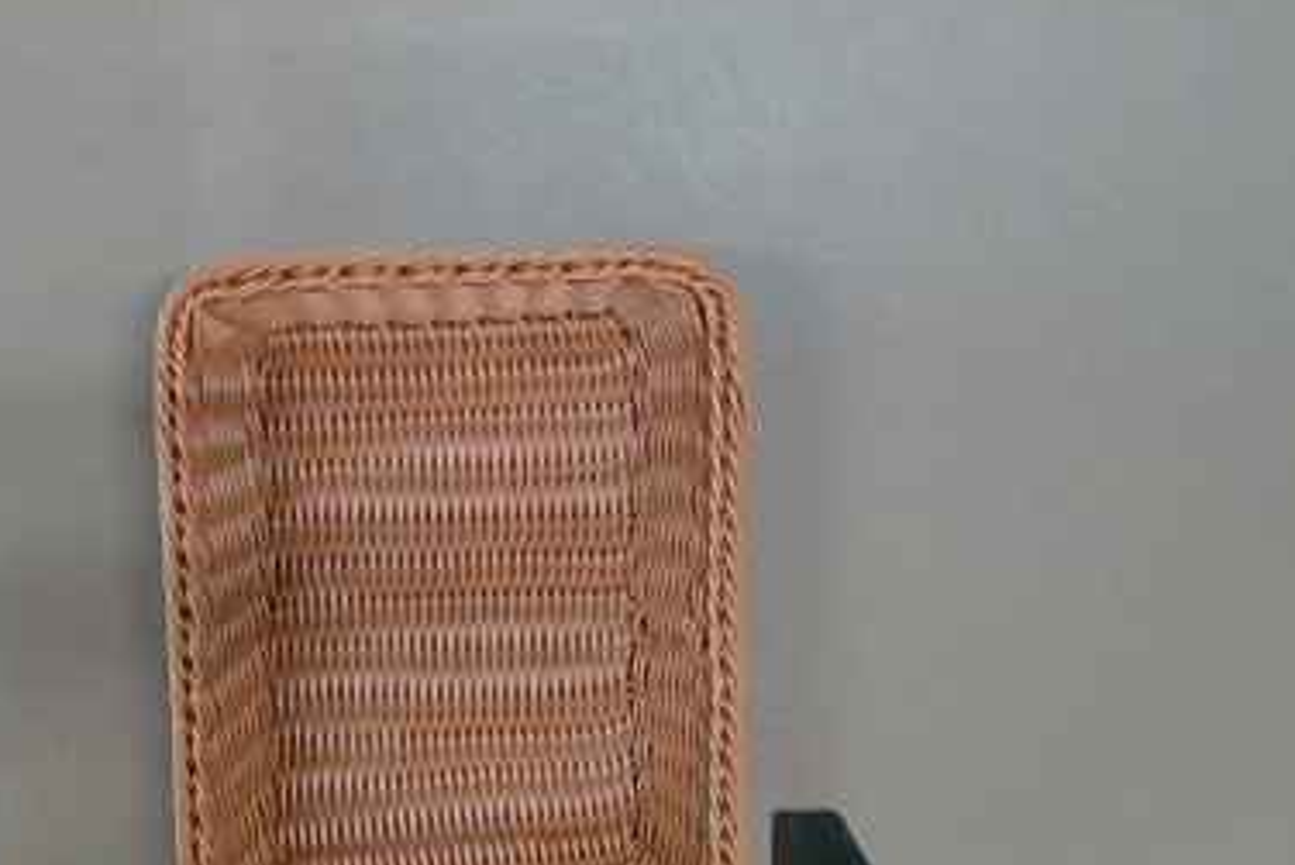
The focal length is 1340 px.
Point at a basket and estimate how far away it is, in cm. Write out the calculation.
Location: (456, 466)
Opposite edges: (169, 644), (738, 634)
Apparent span = √((738 − 169)² + (644 − 634)²) = 569 px
Actual span ≈ 24.3 cm
Distance from the camera = focal length × actual span ÷ apparent span = 1340 × 24.3 ÷ 569 = 57.2 cm
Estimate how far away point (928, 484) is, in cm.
62.6
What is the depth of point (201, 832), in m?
0.583
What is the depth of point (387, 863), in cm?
64.0
